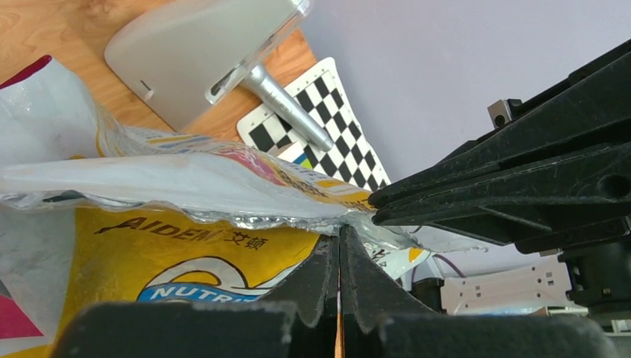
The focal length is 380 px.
(1) How far away does pixel [334, 155] sit from the point where this was shot?
Solution: 0.690 meters
(2) Guess how far pixel [542, 136] is from the lens.
Solution: 0.127 meters
(3) how far away is pixel [501, 175] from the camera in this shot
Solution: 0.130 meters
(4) Tell me how far it is between pixel [234, 51] and pixel [334, 155].
Solution: 0.361 meters
